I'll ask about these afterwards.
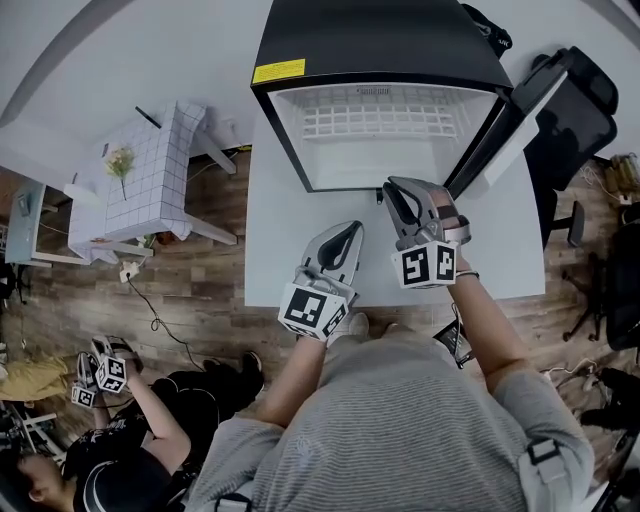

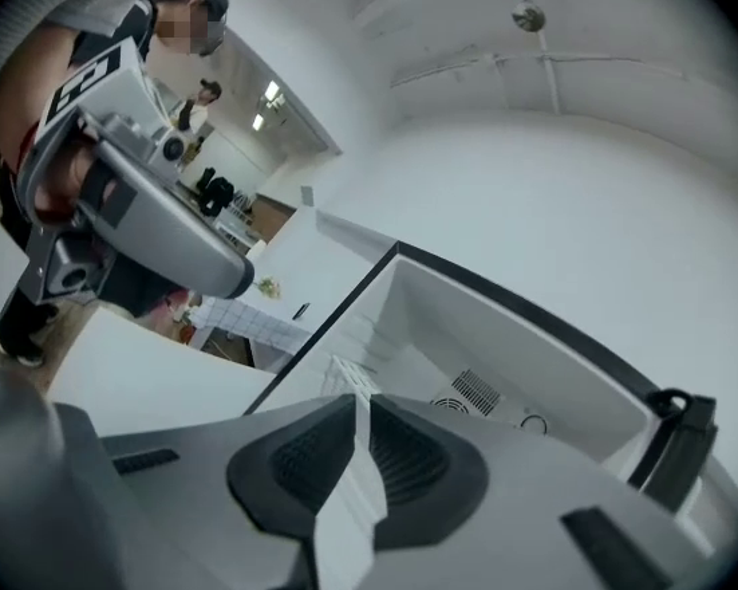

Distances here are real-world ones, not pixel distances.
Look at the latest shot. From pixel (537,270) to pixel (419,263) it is 72.0 centimeters.
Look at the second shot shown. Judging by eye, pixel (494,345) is 27.1 centimeters from the camera.
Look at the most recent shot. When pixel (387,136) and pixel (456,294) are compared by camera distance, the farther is pixel (387,136).
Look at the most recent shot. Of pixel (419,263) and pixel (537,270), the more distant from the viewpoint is pixel (537,270).
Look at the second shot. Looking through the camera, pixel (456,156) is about 129.1 centimeters away.
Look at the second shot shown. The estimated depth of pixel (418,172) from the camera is 143.1 centimeters.
